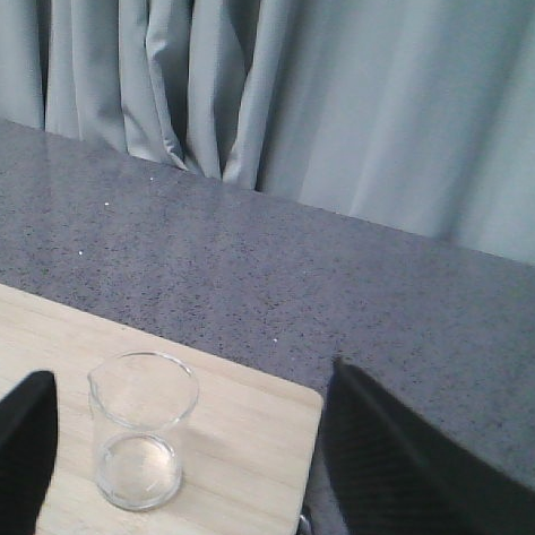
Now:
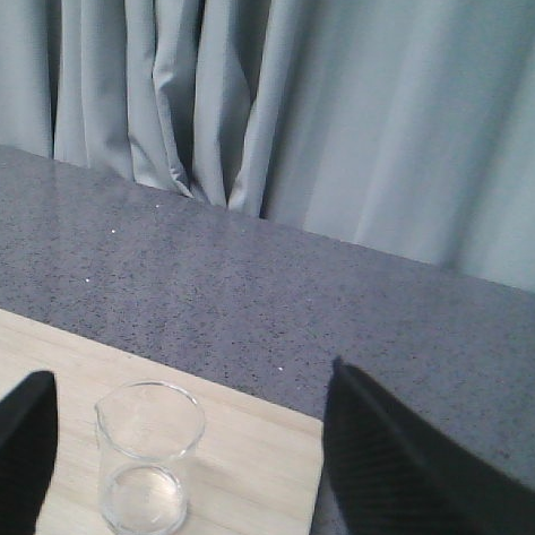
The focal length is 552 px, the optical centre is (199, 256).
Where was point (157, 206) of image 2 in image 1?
[151, 178]
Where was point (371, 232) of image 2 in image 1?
[367, 204]
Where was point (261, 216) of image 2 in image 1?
[257, 189]
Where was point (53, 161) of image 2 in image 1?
[45, 133]
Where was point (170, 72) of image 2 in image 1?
[163, 40]
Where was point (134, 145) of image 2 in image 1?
[127, 116]
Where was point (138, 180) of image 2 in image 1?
[131, 152]
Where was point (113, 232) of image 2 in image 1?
[106, 204]
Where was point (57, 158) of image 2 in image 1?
[48, 130]
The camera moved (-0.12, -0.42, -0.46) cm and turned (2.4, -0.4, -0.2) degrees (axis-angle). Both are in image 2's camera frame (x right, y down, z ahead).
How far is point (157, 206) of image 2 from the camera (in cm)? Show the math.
Same point in image 1: (151, 178)
Lens distortion: small
Without the rotation = (151, 178) rotated by (-2.4, 0.4, 0.2) degrees = (155, 201)
Disparity in y = 201 - 206 = -5 px, too small to triangulate
Depth by eye: about 64.7 cm
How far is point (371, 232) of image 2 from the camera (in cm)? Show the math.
Same point in image 1: (367, 204)
Lens distortion: small
Without the rotation = (367, 204) rotated by (-2.4, 0.4, 0.2) degrees = (371, 228)
Disparity in y = 228 - 232 = -4 px, too small to triangulate
Depth by eye: about 62.2 cm
